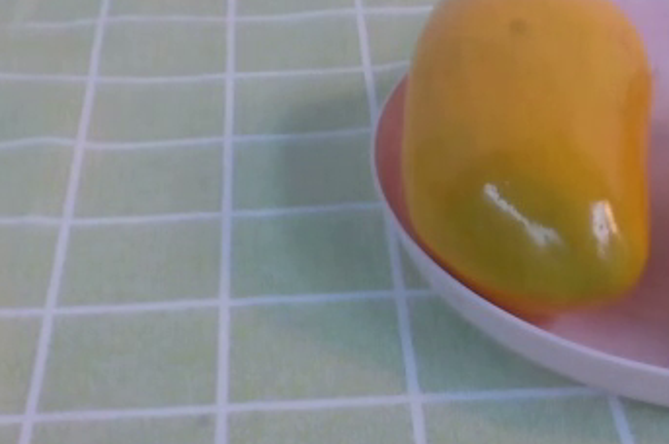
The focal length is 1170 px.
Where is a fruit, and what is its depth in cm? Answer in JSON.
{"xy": [529, 84], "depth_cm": 29.1}
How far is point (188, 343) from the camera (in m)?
0.31
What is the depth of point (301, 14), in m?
0.44
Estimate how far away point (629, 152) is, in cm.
28.5
